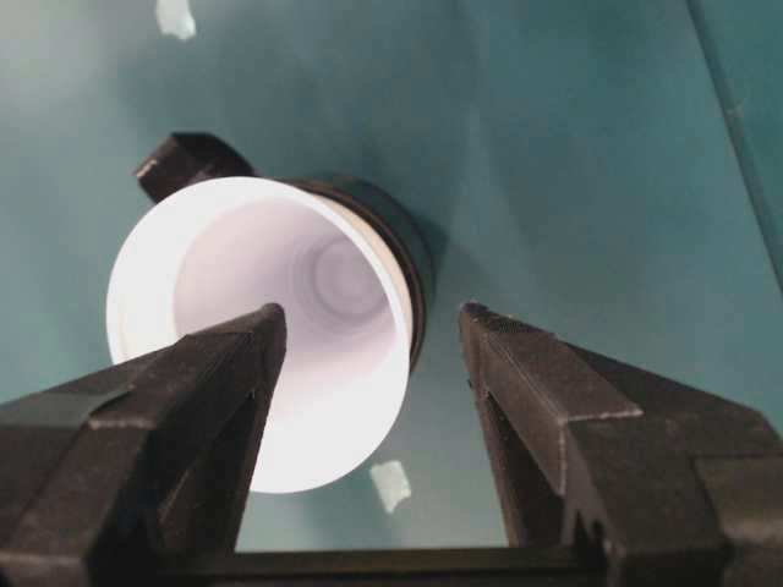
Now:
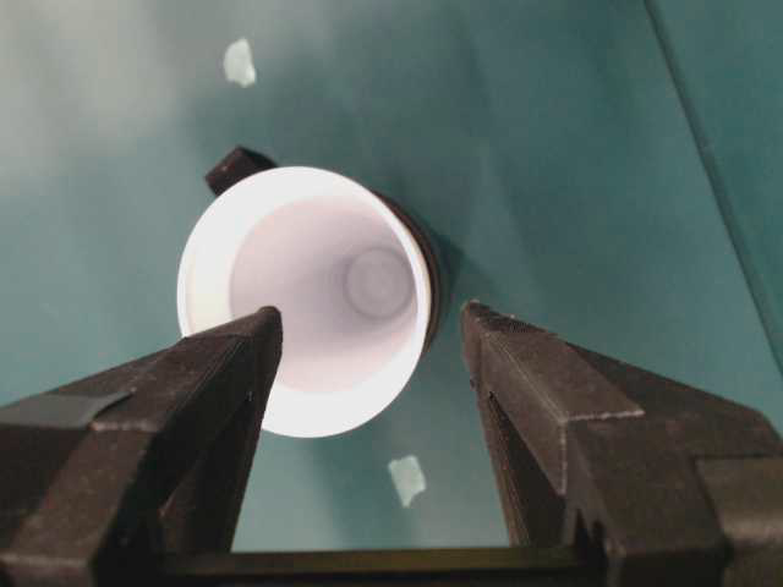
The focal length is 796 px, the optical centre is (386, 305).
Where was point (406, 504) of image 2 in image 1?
[391, 511]
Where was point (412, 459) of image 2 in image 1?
[396, 463]
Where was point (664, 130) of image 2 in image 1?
[684, 90]
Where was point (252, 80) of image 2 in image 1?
[192, 32]
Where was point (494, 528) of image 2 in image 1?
[488, 535]
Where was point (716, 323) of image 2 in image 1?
[736, 312]
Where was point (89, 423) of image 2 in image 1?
on the gripper
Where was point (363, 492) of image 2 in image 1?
[343, 499]
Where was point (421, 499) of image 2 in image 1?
[406, 505]
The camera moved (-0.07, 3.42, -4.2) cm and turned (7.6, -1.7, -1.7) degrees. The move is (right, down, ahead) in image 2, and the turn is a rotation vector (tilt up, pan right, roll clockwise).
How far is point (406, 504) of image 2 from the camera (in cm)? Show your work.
Match in image 1: (391, 511)
Lens distortion: small
With the camera's turn undone = (391, 511) rotated by (-7.6, 1.7, 1.7) degrees = (407, 629)
Disparity in y = 629 - 504 = 125 px
Pixels from centre = 629 - 305 = 324 px
Depth = (focal length * move down - pixels from centre * move ahead) / disparity = (796 * 3.42 - 324 * (-4.2)) / 125 = (2722.32 - (-1360.8)) / 125 = 4083.12 / 125 = 32.7 cm
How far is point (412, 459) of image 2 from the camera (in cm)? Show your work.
Match in image 1: (396, 463)
Lens distortion: small
With the camera's turn undone = (396, 463) rotated by (-7.6, 1.7, 1.7) degrees = (414, 577)
Disparity in y = 577 - 459 = 118 px
Pixels from centre = 577 - 305 = 272 px
Depth = (focal length * move down - pixels from centre * move ahead) / disparity = (796 * 3.42 - 272 * (-4.2)) / 118 = (2722.32 - (-1142.4)) / 118 = 3864.72 / 118 = 32.8 cm
